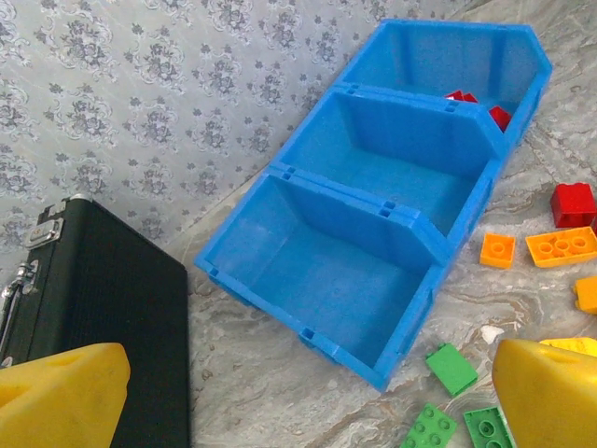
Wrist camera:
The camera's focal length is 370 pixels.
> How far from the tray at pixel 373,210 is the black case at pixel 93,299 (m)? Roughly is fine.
0.29m
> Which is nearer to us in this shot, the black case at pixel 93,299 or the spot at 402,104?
the black case at pixel 93,299
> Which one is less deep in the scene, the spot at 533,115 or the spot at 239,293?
the spot at 239,293
